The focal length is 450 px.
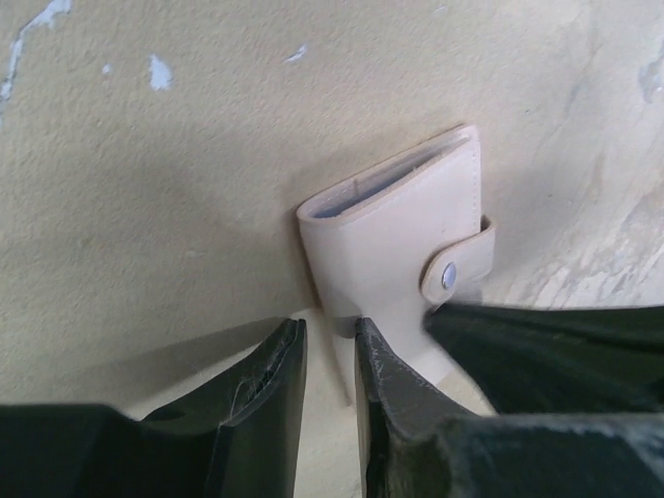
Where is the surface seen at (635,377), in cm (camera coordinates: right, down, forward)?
(8.1, 3.4, 11.3)

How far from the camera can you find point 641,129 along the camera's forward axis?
0.868 ft

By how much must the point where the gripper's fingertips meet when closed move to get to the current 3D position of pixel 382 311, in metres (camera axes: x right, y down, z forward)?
(0.018, -0.004, 0.008)

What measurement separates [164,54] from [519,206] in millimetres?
173

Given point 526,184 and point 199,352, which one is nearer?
point 199,352

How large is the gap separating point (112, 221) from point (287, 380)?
2.24 inches

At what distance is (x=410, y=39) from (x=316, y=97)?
3.8 cm

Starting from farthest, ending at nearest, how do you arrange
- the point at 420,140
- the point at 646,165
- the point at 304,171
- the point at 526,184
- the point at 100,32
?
the point at 646,165
the point at 526,184
the point at 420,140
the point at 304,171
the point at 100,32

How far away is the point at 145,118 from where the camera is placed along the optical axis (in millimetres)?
106

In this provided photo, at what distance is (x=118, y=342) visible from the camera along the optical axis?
122 millimetres

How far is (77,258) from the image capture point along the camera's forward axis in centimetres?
10.8

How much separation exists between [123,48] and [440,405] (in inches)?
3.83

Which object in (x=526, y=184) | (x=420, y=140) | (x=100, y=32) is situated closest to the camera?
(x=100, y=32)

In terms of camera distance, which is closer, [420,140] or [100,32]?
[100,32]

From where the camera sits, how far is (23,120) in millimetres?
93

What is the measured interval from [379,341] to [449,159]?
0.070 metres

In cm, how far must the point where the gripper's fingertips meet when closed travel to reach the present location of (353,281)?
1.9

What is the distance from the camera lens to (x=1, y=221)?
0.318ft

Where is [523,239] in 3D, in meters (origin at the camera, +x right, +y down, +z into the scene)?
(0.100, -0.005, 0.228)

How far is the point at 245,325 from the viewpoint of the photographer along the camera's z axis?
5.69 inches

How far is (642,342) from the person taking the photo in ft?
0.398

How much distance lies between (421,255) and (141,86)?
0.101m

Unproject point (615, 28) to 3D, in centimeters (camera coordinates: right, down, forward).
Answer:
(13.6, -10.5, 20.5)

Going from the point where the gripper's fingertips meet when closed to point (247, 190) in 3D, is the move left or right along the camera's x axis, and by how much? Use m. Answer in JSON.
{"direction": "left", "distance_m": 0.023}

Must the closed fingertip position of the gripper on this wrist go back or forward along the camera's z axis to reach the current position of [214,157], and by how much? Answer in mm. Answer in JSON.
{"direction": "back", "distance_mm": 30}

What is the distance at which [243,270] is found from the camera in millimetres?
136
